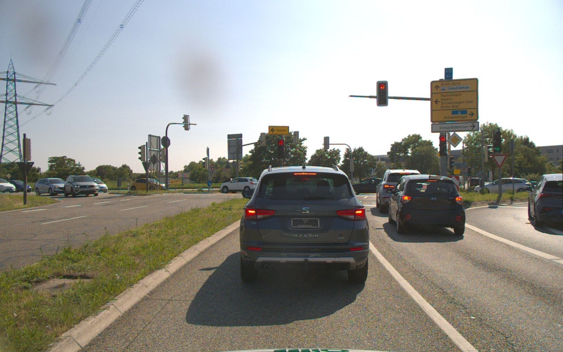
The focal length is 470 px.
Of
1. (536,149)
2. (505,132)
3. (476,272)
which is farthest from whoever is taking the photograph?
(536,149)

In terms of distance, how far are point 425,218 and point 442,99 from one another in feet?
53.5

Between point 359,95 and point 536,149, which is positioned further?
point 536,149

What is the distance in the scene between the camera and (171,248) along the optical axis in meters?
8.17

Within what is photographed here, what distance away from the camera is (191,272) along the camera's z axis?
23.7 ft

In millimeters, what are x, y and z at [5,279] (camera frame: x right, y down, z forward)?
(-3492, 1255, 5892)

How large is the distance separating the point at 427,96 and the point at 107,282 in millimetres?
23954

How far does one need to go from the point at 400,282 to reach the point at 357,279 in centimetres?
74

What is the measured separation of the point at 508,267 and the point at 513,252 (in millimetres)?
1644

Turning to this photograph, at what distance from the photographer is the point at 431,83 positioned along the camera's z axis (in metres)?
26.7

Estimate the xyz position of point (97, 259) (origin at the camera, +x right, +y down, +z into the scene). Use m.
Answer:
(-2.83, 1.23, 7.10)

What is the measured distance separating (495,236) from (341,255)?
7.21 metres

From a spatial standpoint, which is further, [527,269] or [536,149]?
[536,149]

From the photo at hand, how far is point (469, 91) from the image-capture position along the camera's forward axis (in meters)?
25.9

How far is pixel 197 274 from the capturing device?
708 centimetres

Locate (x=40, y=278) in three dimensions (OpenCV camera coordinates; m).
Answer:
(-3.14, 1.28, 6.05)

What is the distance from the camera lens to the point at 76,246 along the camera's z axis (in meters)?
9.42

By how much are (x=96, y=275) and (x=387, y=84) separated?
907 inches

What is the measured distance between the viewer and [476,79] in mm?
25847

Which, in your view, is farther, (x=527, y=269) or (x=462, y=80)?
(x=462, y=80)

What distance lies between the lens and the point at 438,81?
2649cm

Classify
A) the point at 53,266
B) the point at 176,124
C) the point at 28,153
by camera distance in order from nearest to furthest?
the point at 53,266, the point at 28,153, the point at 176,124

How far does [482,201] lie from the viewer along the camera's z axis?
890 inches
